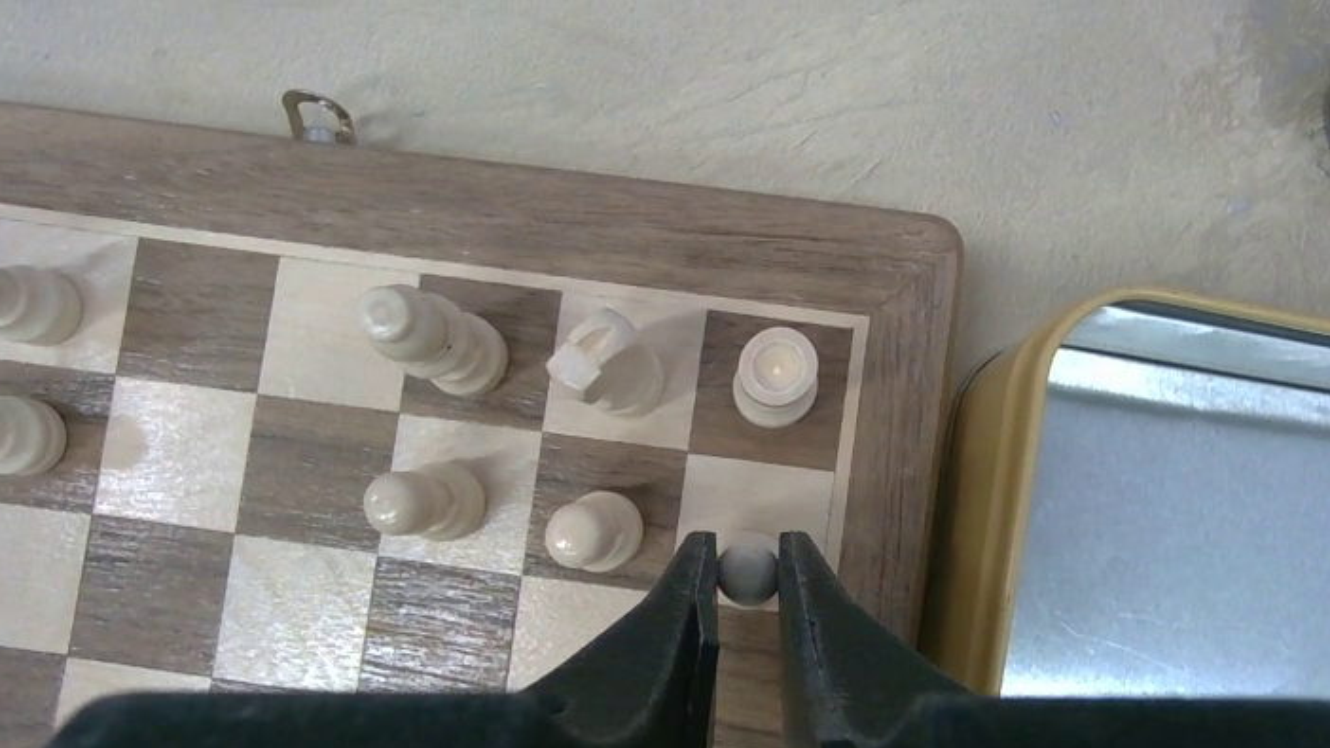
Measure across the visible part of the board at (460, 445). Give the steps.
Actual size ≈ 18.2 cm
Edge pixels: (69, 445), (936, 445)
Size in pixels = 936 − 69 = 867 px
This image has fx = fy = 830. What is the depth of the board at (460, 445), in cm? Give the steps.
Distance from the camera = focal length × actual size ÷ size in pixels = 830 × 18.2 ÷ 867 = 17.4 cm
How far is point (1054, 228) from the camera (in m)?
0.198
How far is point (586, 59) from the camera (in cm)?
20.0
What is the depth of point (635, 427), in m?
0.171
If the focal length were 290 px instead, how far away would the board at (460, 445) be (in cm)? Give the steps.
Distance from the camera = focal length × actual size ÷ size in pixels = 290 × 18.2 ÷ 867 = 6.1 cm
